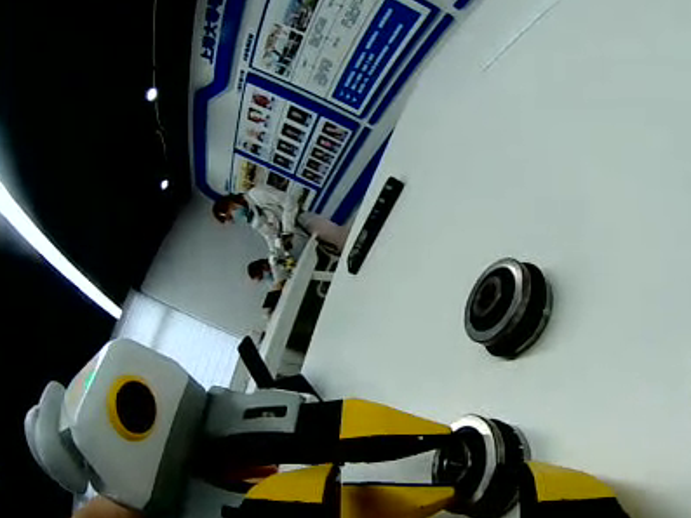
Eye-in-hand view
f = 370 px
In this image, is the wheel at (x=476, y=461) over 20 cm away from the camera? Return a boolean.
False
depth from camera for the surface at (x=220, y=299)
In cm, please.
Approximately 433.4 cm.
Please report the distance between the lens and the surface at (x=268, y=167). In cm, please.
378.7 cm from the camera.
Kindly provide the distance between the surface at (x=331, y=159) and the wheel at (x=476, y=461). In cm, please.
The distance is about 344.2 cm.
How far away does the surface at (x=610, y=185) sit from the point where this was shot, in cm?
Looks like 13.1 cm.
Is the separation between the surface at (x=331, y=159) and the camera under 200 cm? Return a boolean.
False
